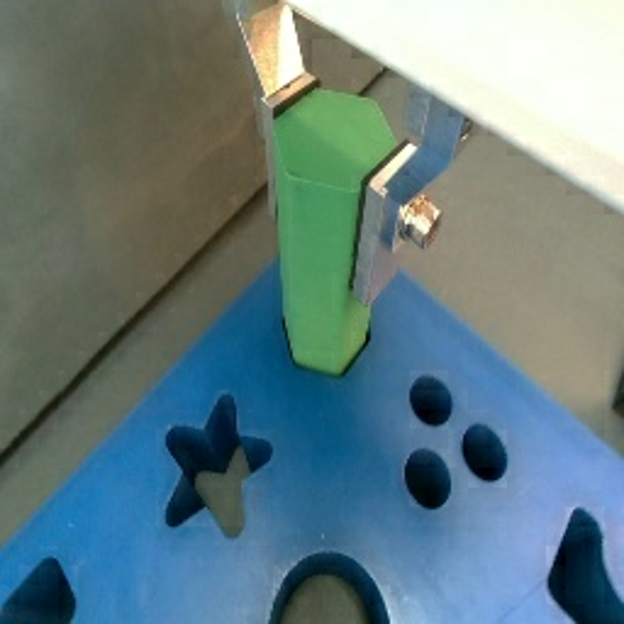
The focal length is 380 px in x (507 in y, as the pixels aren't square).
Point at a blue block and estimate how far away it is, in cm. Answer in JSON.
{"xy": [374, 478], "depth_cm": 15.8}
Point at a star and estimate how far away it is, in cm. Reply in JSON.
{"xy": [213, 459], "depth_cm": 18.9}
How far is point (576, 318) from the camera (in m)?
0.249
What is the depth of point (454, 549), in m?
0.146
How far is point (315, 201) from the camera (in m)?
0.120
